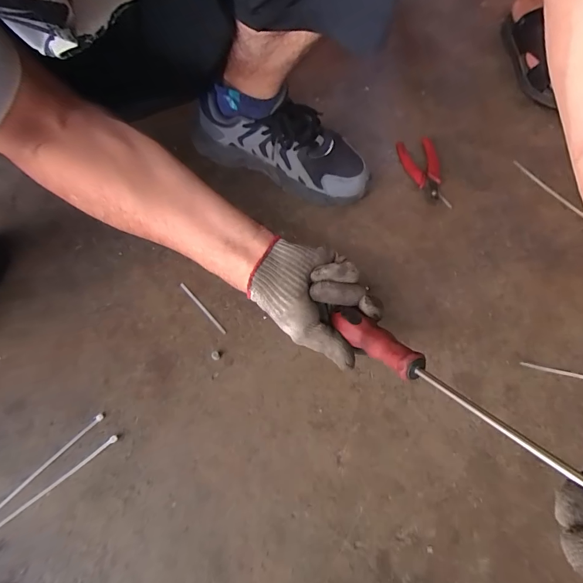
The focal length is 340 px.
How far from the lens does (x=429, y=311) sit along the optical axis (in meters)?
0.422

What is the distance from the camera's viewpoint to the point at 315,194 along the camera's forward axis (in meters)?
0.498

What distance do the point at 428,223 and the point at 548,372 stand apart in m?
0.229

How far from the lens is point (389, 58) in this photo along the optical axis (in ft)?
2.064

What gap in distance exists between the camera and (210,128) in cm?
50.1

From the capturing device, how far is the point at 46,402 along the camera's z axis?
0.390 m

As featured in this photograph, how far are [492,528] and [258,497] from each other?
22.7 cm

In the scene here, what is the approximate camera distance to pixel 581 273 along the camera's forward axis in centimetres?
44.5

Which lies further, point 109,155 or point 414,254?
point 414,254

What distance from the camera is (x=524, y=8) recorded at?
0.605m

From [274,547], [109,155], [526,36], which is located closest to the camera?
[109,155]

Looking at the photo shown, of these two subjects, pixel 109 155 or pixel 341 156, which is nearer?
pixel 109 155

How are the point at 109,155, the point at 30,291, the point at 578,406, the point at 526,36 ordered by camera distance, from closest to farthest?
the point at 109,155 < the point at 578,406 < the point at 30,291 < the point at 526,36

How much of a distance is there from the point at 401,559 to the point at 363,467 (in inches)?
3.19

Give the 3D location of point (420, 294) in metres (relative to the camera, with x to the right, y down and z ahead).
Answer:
(0.162, 0.003, 0.432)

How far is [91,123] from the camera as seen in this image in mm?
298

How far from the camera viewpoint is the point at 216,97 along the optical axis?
46.8cm

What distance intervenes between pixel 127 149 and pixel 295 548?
0.402m

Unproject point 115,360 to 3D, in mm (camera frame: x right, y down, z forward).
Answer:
(-209, 82, 407)

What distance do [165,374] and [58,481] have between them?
14.6cm

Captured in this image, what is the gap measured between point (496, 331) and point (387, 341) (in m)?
0.206

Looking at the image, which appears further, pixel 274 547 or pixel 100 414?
pixel 100 414

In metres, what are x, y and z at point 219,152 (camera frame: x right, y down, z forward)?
(-0.111, -0.214, 0.529)
